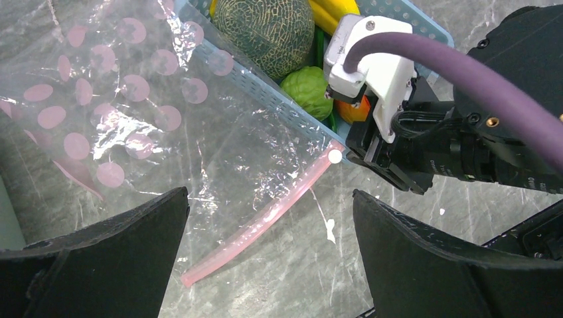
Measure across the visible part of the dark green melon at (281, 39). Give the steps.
Physical span ≈ 9.4 cm
Endpoints: (230, 39), (312, 39)
Span in the image = 312 - 230 = 82 px
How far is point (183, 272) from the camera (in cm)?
35.5
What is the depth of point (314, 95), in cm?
33.6
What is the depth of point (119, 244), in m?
0.087
